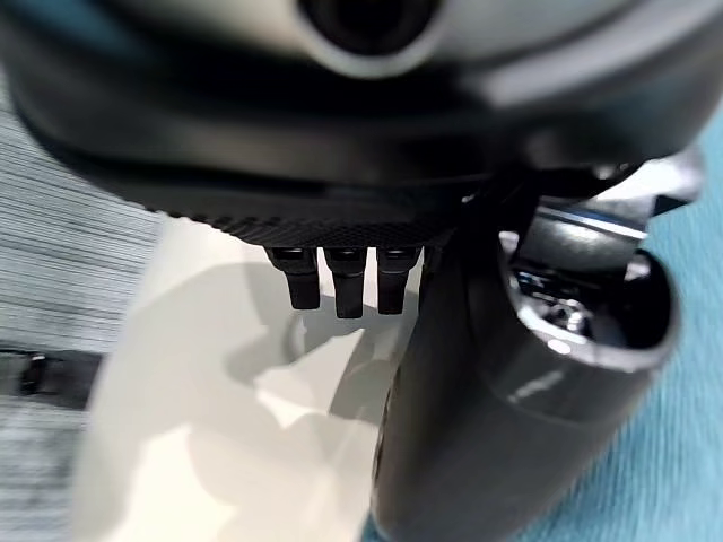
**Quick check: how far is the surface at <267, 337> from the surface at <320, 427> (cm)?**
About 6.5 centimeters apart.

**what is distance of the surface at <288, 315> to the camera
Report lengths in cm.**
21.4 centimeters from the camera.

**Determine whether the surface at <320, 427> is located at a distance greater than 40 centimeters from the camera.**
nope

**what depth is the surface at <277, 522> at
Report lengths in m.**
The surface at <277, 522> sits about 0.198 meters away.

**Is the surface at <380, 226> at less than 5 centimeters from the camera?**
nope

